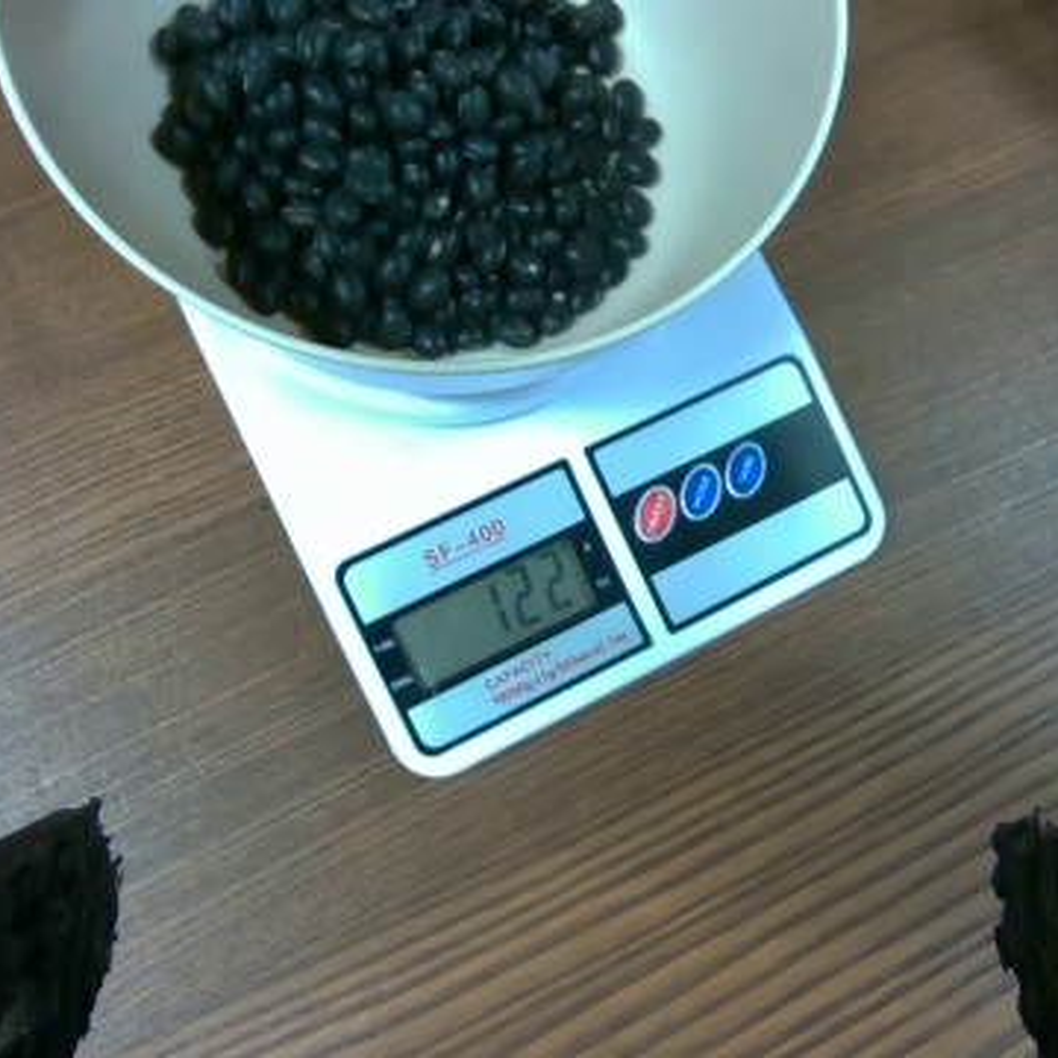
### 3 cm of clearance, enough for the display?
Yes

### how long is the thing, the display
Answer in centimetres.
Roughly 5.1 cm at its longest.

